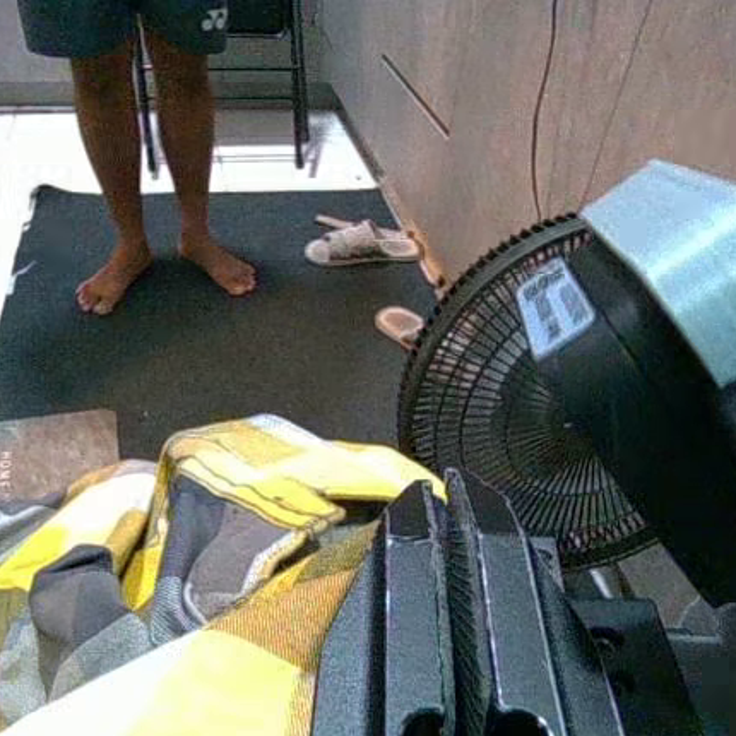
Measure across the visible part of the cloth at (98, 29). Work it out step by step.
True span ≈ 29.2 cm
Opposite edges: (23, 29), (226, 29)
Apparent span = 226 - 23 = 203 px
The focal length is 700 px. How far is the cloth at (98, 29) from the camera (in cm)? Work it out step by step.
Depth = focal length · true span / apparent span = 700 · 29.2 / 203 = 100.7 cm
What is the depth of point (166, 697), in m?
0.094
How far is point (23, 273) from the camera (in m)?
1.232
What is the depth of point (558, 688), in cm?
6.8
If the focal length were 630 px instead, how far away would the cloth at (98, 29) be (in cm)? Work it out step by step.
Depth = focal length · true span / apparent span = 630 · 29.2 / 203 = 90.6 cm
